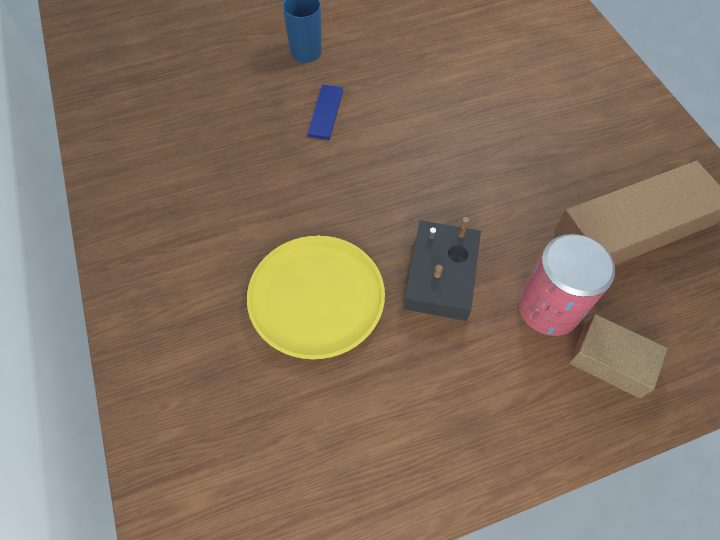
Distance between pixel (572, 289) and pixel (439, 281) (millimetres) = 152 mm
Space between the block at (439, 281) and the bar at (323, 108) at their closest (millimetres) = 195 mm
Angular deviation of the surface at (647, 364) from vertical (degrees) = 90 deg
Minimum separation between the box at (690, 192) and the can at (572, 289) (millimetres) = 31 mm
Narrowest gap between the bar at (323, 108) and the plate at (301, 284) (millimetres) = 169 mm
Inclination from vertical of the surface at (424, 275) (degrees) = 90 deg
